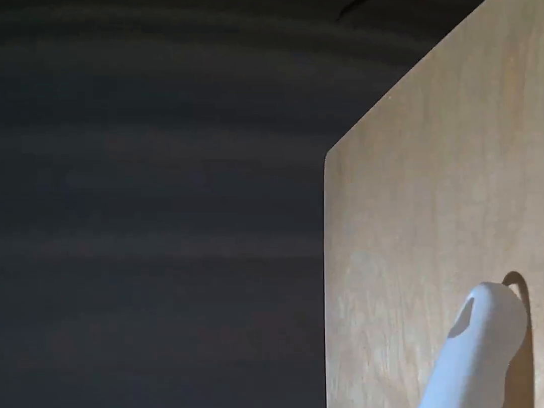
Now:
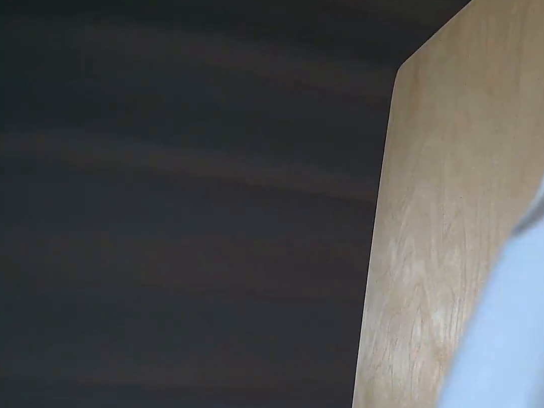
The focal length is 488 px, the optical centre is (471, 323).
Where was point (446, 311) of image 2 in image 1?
[382, 350]
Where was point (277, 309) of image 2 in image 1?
[249, 370]
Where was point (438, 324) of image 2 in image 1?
[378, 361]
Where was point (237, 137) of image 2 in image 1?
[192, 216]
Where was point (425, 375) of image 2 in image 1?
[376, 401]
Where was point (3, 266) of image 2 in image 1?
out of view
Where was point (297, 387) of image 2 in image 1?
out of view
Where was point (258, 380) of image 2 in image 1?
out of view
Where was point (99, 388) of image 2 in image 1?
out of view
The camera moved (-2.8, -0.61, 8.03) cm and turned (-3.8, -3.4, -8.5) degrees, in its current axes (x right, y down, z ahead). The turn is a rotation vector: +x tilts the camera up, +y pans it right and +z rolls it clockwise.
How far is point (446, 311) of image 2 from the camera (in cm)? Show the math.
Match in image 1: (382, 350)
Lens distortion: small
Corrected for the turn = (382, 350) rotated by (3.8, 3.4, 8.5) degrees = (411, 306)
Disparity in x = 411 - 446 = -35 px
Pixels from centre = 411 - 471 = -60 px
Depth = (focal length * move right - pixels from centre * move ahead) / disparity = (488 * (-2.8) - (-60) * 8.03) / (-35) = (-1366.4 - (-481.8)) / (-35) = -884.6 / (-35) = 25.3 cm
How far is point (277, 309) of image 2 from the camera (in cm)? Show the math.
Match in image 1: (249, 370)
Lens distortion: small
Corrected for the turn = (249, 370) rotated by (3.8, 3.4, 8.5) degrees = (281, 307)
Disparity in x = 281 - 277 = 4 px, too small to triangulate
Depth ~ 102.6 cm
